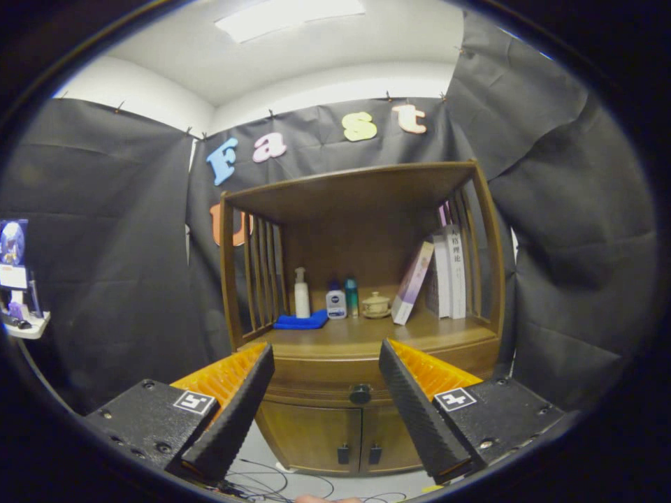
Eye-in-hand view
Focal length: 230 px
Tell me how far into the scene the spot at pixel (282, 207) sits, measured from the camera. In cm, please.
about 56.4cm
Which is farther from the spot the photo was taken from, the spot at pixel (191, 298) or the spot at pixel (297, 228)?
the spot at pixel (191, 298)
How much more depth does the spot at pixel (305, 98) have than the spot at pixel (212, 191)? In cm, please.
about 42.7cm
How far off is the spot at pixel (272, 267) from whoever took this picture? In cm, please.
about 66.2cm
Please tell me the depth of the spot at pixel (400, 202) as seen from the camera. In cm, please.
about 60.9cm
